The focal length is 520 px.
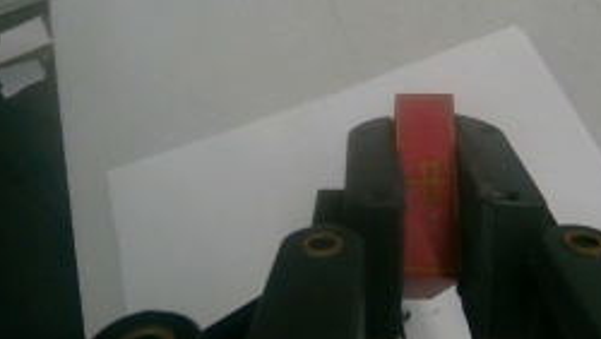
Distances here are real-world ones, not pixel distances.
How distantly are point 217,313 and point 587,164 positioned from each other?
0.120 meters

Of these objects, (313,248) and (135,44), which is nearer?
(313,248)

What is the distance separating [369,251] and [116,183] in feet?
0.411

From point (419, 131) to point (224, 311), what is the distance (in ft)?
0.289

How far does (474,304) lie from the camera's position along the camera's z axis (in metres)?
0.078

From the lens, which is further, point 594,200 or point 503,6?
point 503,6

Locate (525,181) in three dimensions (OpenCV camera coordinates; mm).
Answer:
(35, 2, 77)

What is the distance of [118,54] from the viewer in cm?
20.9

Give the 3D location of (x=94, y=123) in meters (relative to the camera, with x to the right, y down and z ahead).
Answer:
(-0.072, -0.017, 0.197)

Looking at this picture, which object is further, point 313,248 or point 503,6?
point 503,6

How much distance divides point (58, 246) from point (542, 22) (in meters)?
0.184

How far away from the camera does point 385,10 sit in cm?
19.4

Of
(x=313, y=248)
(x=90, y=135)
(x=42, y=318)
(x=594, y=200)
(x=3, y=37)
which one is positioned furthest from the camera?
(x=3, y=37)

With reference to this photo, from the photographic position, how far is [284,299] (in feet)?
0.205

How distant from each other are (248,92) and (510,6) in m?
0.103

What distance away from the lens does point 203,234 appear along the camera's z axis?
0.551ft

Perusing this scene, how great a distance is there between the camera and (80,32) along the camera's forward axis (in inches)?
8.53

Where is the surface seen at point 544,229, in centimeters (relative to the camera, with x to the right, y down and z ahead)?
(3.5, 0.9, 7.1)

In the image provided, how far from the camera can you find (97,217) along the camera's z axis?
0.180m

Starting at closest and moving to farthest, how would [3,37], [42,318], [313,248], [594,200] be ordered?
[313,248] → [594,200] → [42,318] → [3,37]

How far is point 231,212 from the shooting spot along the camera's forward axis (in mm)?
169

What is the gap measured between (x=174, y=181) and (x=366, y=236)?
0.112 metres

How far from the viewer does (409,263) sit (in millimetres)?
87
